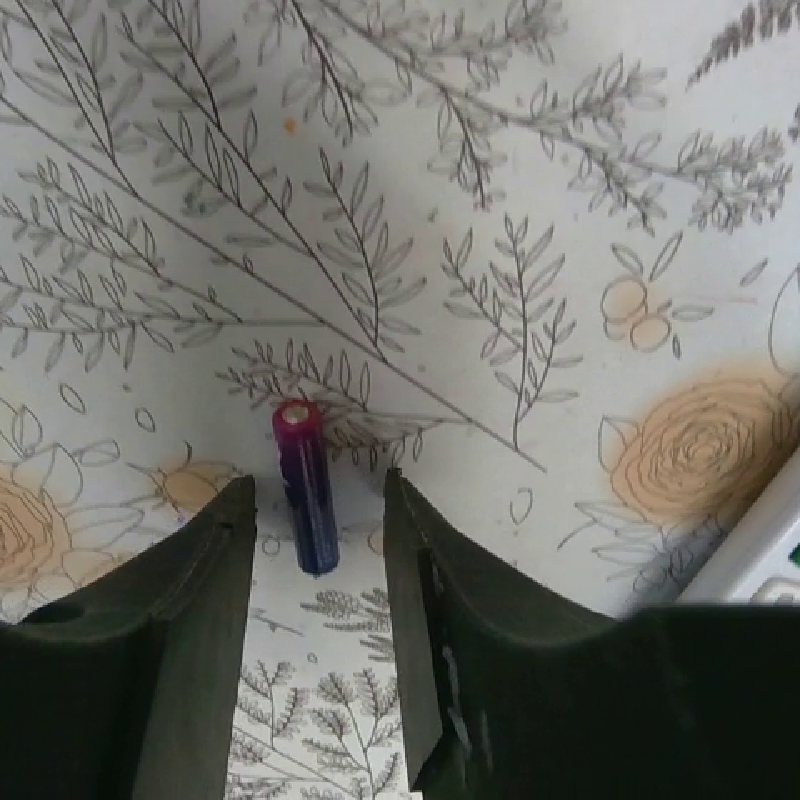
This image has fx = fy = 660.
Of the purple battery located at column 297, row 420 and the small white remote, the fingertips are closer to the purple battery.
